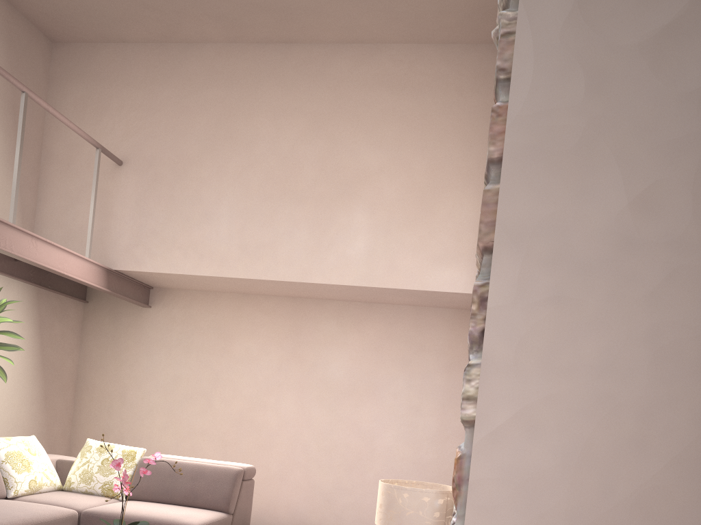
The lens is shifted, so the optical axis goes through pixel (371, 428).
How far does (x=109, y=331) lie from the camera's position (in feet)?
20.6

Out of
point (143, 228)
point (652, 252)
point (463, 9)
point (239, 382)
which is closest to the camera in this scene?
point (652, 252)

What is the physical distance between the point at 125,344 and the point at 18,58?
100 inches

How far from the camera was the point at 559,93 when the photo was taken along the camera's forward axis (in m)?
0.51

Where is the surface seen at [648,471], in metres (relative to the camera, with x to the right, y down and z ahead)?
(0.22, 0.03, 0.50)

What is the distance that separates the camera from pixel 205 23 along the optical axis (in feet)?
16.8

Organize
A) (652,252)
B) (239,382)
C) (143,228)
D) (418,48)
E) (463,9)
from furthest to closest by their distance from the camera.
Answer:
(239,382) → (143,228) → (418,48) → (463,9) → (652,252)

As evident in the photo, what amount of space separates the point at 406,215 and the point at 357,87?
1171 millimetres

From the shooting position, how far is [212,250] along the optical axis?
5378mm

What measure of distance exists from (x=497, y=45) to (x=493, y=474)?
1.30ft

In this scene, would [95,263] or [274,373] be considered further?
[274,373]

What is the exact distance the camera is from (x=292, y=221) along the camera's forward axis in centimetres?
527

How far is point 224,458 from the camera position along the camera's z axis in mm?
6062

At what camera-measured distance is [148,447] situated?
619 centimetres

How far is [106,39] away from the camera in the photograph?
5501mm

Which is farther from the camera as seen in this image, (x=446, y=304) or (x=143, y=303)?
(x=143, y=303)

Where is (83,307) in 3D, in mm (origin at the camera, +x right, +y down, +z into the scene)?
(-2932, -1230, 6310)

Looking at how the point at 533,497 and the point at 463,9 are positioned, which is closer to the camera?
the point at 533,497

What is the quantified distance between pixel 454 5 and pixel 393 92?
2.53 feet

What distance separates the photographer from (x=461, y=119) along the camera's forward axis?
5.04m

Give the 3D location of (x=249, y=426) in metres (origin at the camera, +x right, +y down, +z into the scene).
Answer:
(-1.18, -0.02, 6.03)

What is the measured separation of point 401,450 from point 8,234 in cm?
353

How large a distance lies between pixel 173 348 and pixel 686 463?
20.1ft
